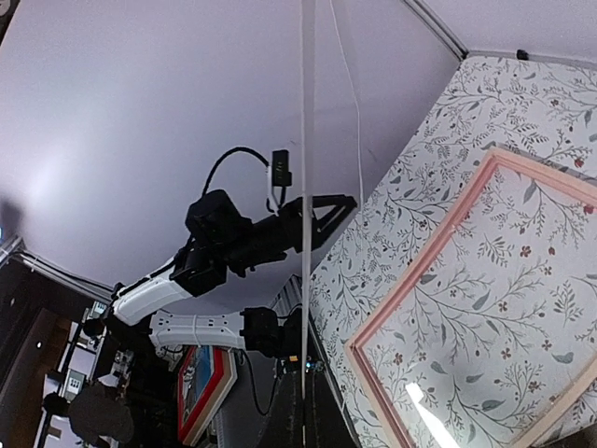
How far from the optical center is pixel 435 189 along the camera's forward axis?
1.796 ft

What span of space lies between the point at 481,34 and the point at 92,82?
2.694 ft

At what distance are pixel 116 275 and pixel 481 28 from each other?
3.379ft

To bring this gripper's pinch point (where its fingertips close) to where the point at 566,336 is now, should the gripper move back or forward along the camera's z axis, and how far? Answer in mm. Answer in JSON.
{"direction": "forward", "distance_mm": 162}

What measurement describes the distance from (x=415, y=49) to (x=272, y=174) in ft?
1.62

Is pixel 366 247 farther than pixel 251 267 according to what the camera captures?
Yes

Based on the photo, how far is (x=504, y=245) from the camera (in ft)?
1.25

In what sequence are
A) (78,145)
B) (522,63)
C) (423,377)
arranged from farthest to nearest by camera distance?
1. (78,145)
2. (522,63)
3. (423,377)

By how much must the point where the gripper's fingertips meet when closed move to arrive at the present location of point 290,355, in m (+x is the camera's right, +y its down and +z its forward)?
(-0.021, 0.220, 0.521)

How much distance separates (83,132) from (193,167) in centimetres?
26.5

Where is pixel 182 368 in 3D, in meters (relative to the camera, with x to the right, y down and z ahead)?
(-0.491, 0.608, 1.169)

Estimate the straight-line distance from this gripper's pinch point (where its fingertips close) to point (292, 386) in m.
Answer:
0.01

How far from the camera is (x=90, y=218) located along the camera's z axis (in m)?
0.64

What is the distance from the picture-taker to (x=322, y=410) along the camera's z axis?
0.227 feet

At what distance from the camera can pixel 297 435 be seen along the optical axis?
0.06 meters

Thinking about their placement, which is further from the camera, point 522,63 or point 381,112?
point 381,112

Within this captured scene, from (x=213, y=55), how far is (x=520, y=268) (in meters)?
0.64

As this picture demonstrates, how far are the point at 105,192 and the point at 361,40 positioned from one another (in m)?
0.66

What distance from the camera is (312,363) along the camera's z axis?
60.9 centimetres

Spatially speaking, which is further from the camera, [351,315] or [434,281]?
[351,315]

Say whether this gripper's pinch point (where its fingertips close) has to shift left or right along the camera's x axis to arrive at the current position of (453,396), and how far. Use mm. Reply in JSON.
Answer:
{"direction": "right", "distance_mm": 201}

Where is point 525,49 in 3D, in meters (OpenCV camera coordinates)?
(0.442, -0.338, 0.451)

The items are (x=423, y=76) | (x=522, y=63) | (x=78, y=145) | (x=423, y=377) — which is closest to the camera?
(x=423, y=377)

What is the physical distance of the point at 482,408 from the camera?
301 millimetres

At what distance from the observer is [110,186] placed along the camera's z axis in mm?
620

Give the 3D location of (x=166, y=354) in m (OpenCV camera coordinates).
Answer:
(-0.630, 0.621, 1.321)

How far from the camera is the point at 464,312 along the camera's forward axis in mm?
395
